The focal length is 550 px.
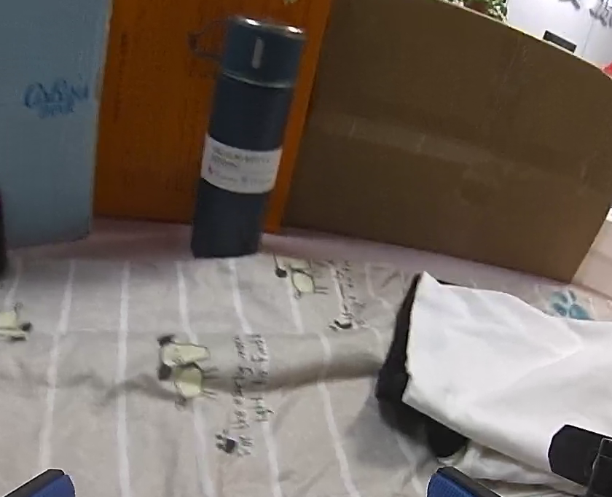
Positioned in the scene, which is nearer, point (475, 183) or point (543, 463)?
point (543, 463)

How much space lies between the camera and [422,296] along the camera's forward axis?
46.7cm

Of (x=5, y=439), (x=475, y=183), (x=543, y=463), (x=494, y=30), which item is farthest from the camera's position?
(x=475, y=183)

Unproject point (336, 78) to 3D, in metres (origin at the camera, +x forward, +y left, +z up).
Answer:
(0.519, -0.032, 0.169)

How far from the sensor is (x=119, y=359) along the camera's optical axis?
323 millimetres

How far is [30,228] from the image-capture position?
0.442m

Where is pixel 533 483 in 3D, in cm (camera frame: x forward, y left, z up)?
(32.6, -16.2, -15.4)

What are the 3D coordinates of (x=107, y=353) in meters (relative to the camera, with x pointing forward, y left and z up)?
(0.326, 0.127, -0.065)

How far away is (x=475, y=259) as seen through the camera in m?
0.649

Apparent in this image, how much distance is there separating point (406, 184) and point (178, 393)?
36.4 cm

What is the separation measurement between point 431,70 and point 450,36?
0.042 m

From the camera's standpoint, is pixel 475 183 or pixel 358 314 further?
pixel 475 183

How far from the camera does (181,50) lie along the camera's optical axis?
467 mm

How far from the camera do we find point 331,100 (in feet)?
1.740

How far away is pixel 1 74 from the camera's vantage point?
363 millimetres

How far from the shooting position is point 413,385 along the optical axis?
0.332m

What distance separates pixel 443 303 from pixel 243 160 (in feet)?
0.693

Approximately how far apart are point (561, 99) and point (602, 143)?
0.085m

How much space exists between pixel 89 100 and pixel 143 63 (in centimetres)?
7.3

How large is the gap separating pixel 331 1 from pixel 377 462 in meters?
0.403

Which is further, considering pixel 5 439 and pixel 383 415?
pixel 383 415

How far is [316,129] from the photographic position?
543 millimetres

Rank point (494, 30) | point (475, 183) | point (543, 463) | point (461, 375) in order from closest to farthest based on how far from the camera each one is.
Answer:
point (543, 463)
point (461, 375)
point (494, 30)
point (475, 183)
